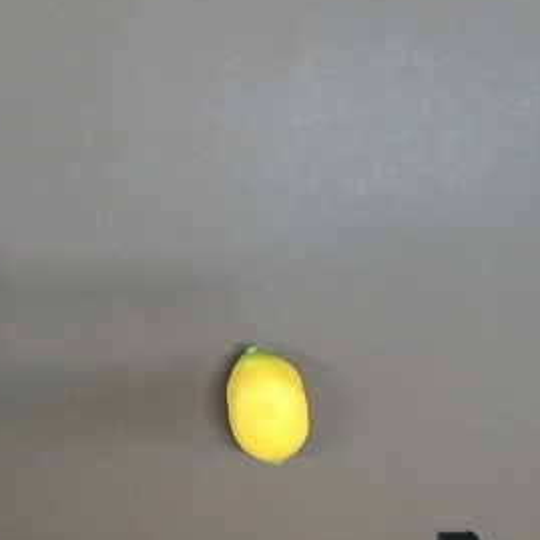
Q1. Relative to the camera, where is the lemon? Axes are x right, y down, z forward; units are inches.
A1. 0.2, 4.1, 22.3

